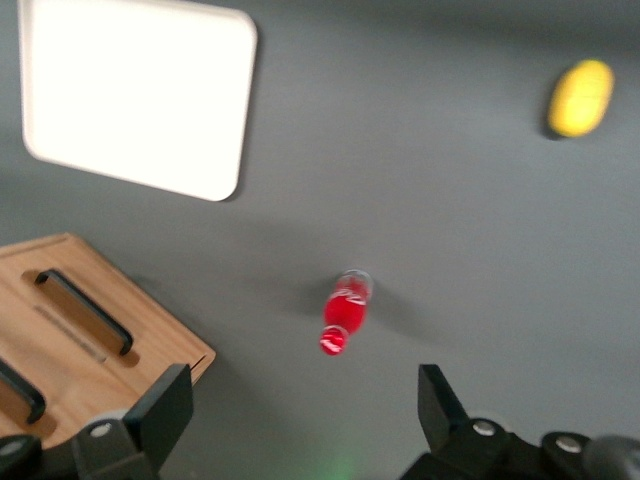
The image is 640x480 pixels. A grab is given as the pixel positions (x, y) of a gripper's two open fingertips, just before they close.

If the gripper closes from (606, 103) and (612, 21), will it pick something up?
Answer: No

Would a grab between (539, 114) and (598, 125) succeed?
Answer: Yes

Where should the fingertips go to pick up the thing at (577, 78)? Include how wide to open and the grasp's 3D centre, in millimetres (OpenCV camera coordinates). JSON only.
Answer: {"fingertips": [[540, 94], [610, 106]], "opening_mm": 82, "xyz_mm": [305, -170, 465]}

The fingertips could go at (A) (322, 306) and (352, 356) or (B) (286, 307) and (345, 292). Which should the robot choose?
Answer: A

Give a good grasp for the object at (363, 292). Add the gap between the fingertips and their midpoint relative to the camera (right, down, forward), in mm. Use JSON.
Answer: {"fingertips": [[313, 326], [361, 329]], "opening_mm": 57, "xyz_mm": [14, 101, 446]}

